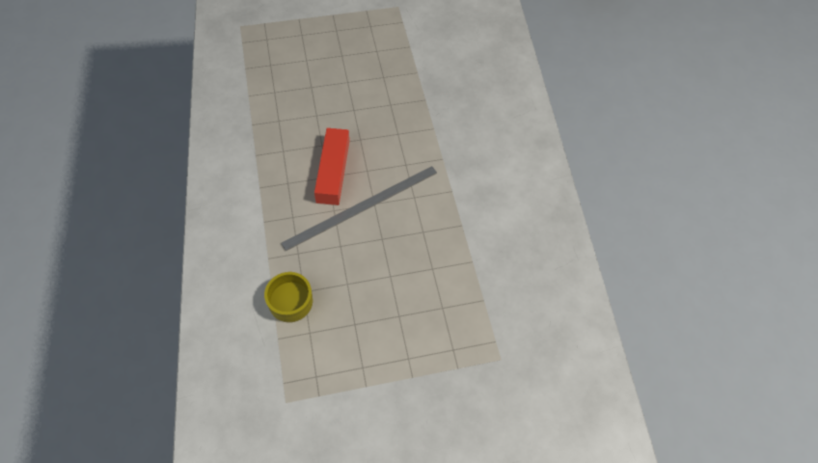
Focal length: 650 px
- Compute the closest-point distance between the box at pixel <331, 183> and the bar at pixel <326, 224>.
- 1.3 centimeters.
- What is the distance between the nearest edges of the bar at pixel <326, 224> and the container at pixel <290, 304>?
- 4.8 centimeters.
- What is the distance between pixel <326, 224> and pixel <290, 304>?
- 13.0 centimeters.
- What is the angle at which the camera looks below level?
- 61 degrees.
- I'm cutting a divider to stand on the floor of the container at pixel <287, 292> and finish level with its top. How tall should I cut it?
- 2.3 centimeters.
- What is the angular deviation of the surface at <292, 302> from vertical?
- 90 degrees.
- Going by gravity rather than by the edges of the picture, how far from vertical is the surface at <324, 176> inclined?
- 90 degrees.
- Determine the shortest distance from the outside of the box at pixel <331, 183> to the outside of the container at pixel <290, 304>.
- 12.6 centimeters.
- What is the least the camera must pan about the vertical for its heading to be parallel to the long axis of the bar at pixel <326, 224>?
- 54 degrees.
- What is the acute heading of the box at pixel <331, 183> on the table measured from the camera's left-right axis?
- 85 degrees.
